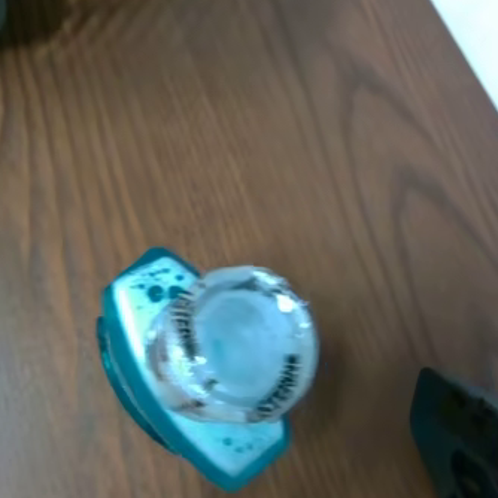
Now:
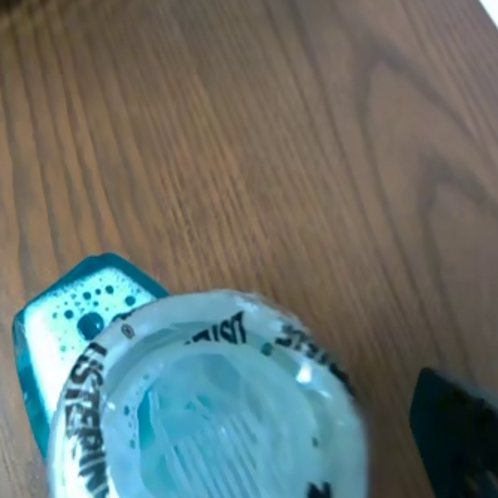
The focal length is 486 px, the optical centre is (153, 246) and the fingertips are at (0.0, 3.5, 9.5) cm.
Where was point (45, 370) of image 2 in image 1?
[127, 321]
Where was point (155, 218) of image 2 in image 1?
[173, 218]
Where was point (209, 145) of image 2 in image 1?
[216, 157]
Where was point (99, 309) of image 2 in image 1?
[160, 283]
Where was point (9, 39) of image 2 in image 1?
[47, 66]
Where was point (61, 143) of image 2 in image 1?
[94, 156]
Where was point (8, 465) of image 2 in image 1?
[58, 416]
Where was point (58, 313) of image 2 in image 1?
[134, 286]
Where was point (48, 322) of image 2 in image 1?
[128, 291]
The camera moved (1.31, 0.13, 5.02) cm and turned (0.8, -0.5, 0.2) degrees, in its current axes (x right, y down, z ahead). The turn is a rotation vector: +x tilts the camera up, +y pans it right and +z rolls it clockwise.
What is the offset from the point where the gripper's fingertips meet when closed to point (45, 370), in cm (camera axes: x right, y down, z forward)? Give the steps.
In image 1: (127, 321)
Lens distortion: small
Without the rotation = (127, 321) rotated by (-0.8, 0.5, -0.2) degrees = (131, 328)
Disparity in x = 131 - 45 = 86 px
Pixels from centre = 131 - 153 = -22 px
Depth = (focal length × move right - pixels from centre × move ahead) / disparity = (486 × 1.31 - (-22) × 5.02) / 86 = (636.66 - (-110.44)) / 86 = 747.1 / 86 = 8.7 cm
Right of the camera = (x - centre x) × depth / focal length = (45 - 153) × 8.7 / 486 = -1.9 cm
Down from the camera = (y - centre y) × depth / focal length = (370 - 246) × 8.7 / 486 = 2.2 cm
From the fingertips = (right, down, depth) - fingertips = (-1.9, 2.2, 8.7) - (0.0, 3.5, 9.5) = (-1.9, -1.3, -0.8) cm
If I closed now, would that point be between the fingertips? maybe
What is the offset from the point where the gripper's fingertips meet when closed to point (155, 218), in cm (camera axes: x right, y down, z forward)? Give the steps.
In image 1: (173, 218)
Lens distortion: small
Without the rotation = (173, 218) rotated by (-0.8, 0.5, -0.2) degrees = (177, 225)
Disparity in x = 177 - 155 = 22 px
Pixels from centre = 177 - 153 = 24 px
Depth = (focal length × move right - pixels from centre × move ahead) / disparity = (486 × 1.31 - 24 × 5.02) / 22 = (636.66 - 120.48) / 22 = 516.18 / 22 = 23.5 cm
Right of the camera = (x - centre x) × depth / focal length = (155 - 153) × 23.5 / 486 = 0.1 cm
Down from the camera = (y - centre y) × depth / focal length = (218 - 246) × 23.5 / 486 = -1.4 cm
From the fingertips = (right, down, depth) - fingertips = (0.1, -1.4, 23.5) - (0.0, 3.5, 9.5) = (0.1, -4.9, 14.0) cm
If I closed now, would that point be between the fingertips? no
